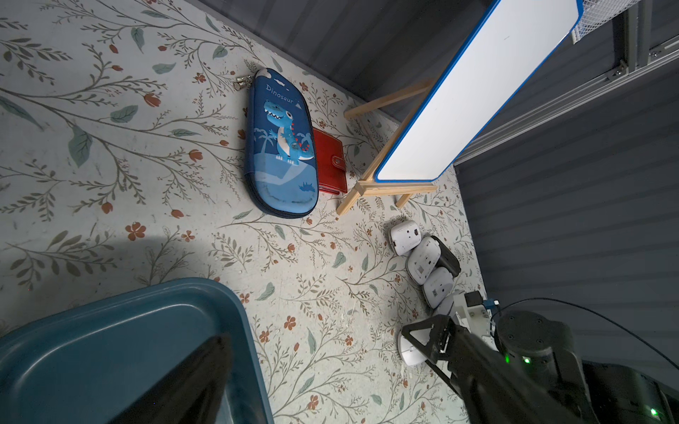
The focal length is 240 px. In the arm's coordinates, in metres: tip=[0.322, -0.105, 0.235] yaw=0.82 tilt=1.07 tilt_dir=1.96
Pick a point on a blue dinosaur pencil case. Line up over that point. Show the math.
Blue dinosaur pencil case: at (281, 172)
Spot straight below the gripper: (213, 339)
Offset right in the image ≈ 0.039 m
Offset up in the image ≈ 0.193 m
Image right, in the arm's axes = (cos(yaw), sin(yaw)) = (cos(0.82), sin(0.82)) = (0.682, 0.731)
Image up, in the arm's axes = (-sin(yaw), cos(yaw)) = (-0.731, 0.682)
Move = offset right * image right + offset up * image up = 0.039 * (0.682, 0.731) + 0.193 * (-0.731, 0.682) = (-0.114, 0.160) m
New position = tip + move = (0.322, -0.105) + (-0.114, 0.160) = (0.208, 0.055) m
Distance to move = sqrt((-0.114)^2 + 0.160^2) = 0.196 m
Already lined up (within 0.02 m)? 0.196 >= 0.02, so no
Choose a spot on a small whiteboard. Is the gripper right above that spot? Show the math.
Small whiteboard: at (522, 28)
Spot straight below the gripper: (213, 339)
Offset right in the image ≈ 0.210 m
Offset up in the image ≈ 0.313 m
Image right, in the arm's axes = (cos(yaw), sin(yaw)) = (cos(0.82), sin(0.82)) = (0.682, 0.731)
Image up, in the arm's axes = (-sin(yaw), cos(yaw)) = (-0.731, 0.682)
Move = offset right * image right + offset up * image up = 0.210 * (0.682, 0.731) + 0.313 * (-0.731, 0.682) = (-0.086, 0.367) m
New position = tip + move = (0.322, -0.105) + (-0.086, 0.367) = (0.236, 0.262) m
Distance to move = sqrt((-0.086)^2 + 0.367^2) = 0.377 m
Lined up (within 0.02 m)? 0.377 >= 0.02, so no
